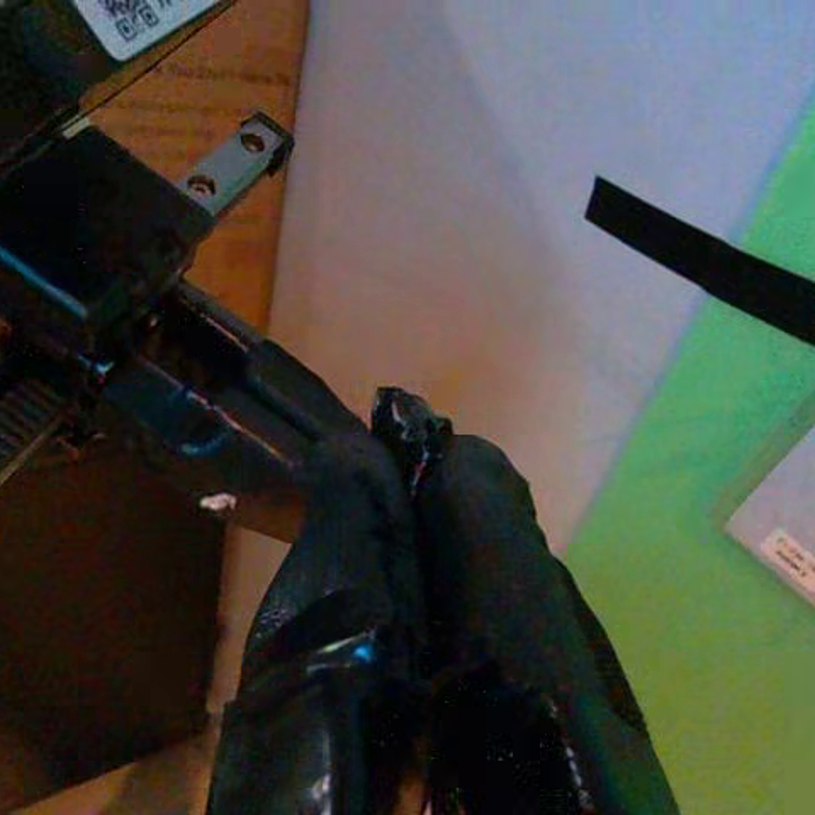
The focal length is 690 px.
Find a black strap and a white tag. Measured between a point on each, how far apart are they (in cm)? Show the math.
Black strap: at (763, 289), depth ≈ 23.8 cm
White tag: at (781, 547), depth ≈ 23.9 cm
Gap in the image plane ≈ 9.1 cm
Depth gap = 23.9 − 23.8 = 0.1 cm
Total distance = √(gap in the image plane² + depth gap²) = √(9.1² + 0.1²) = 9.1 cm
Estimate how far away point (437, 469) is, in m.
0.086
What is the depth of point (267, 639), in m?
0.064
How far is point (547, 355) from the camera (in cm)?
33.0
